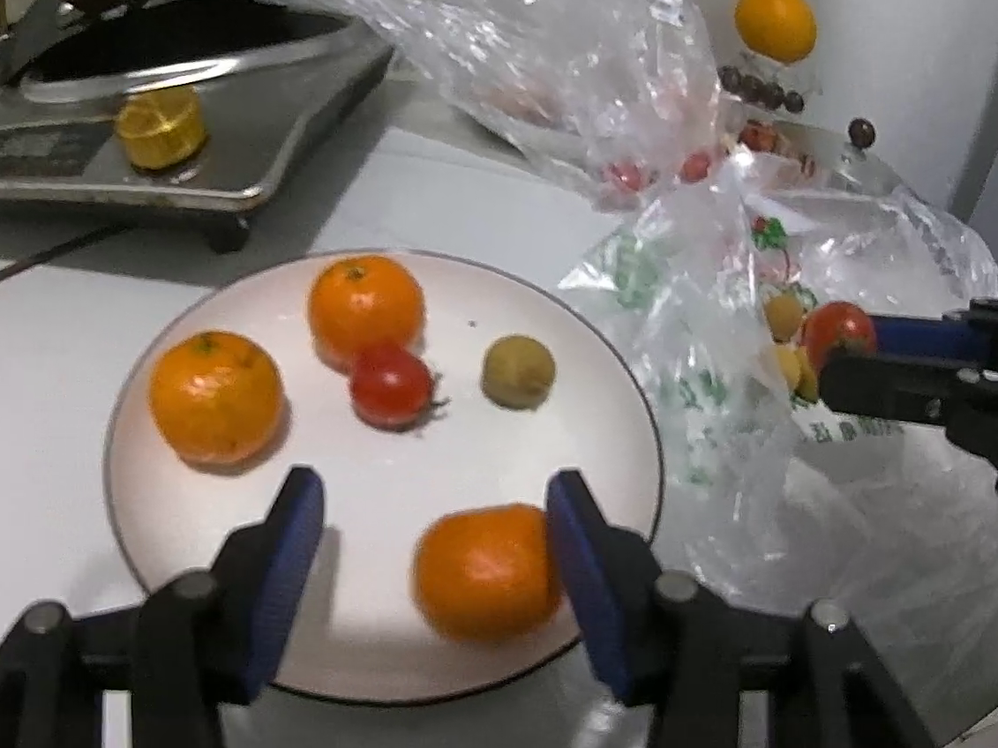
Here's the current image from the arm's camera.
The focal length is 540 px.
Input: How about the brown-green fruit, does it exceed 6.5 cm across? Answer in JSON.
Output: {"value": false}
Input: How about the small tomato, does it exceed 7 cm across? Answer in JSON.
Output: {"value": false}
Input: depth from camera for the small tomato
Measure in cm. Answer in JSON.
Output: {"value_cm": 18}
Input: What's the distance to the pan from the camera position (cm)? Answer in JSON.
Output: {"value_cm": 29}
Input: The white plate and the brown-green fruit: which one is nearer to the camera? Answer in JSON.
Output: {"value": "white plate"}
